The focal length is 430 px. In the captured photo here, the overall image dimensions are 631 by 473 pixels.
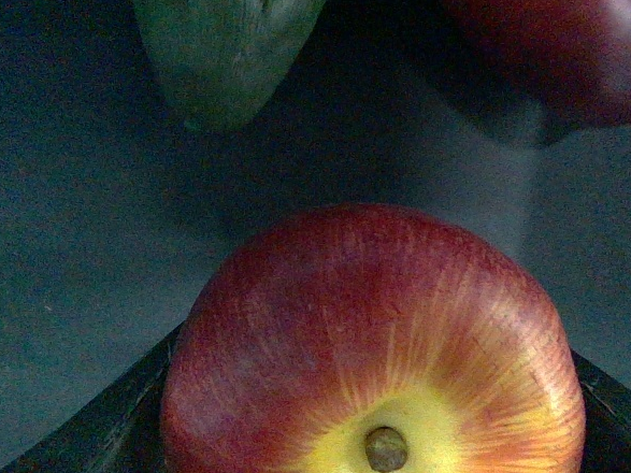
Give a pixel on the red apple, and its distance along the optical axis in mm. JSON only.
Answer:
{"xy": [356, 324], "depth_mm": 62}

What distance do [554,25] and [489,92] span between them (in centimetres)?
4.9

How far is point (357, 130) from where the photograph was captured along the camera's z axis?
15.0 centimetres

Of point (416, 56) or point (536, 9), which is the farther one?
point (416, 56)

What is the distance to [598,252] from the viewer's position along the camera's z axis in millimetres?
165

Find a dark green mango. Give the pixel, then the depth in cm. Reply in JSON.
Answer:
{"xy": [221, 44], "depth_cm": 10.8}

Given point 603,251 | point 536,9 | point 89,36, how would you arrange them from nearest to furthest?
point 536,9 → point 89,36 → point 603,251

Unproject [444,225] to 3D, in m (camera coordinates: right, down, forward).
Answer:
(0.022, -0.002, 0.073)

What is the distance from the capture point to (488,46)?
0.121 m

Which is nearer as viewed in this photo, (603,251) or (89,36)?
(89,36)

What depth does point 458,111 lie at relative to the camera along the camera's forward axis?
0.154 m

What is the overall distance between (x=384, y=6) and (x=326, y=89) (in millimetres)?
35

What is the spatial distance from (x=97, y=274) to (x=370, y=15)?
0.421 ft

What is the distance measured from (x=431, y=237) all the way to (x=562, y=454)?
0.039 m

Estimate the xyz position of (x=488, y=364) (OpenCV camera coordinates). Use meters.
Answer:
(0.026, 0.019, 0.063)

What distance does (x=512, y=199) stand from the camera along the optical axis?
15.9cm

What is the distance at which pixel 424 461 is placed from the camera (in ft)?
0.211

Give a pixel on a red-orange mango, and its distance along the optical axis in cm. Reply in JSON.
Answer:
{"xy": [560, 44], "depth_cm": 10.8}

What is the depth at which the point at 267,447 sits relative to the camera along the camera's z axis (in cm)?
6.2

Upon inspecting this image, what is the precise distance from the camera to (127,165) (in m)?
0.144
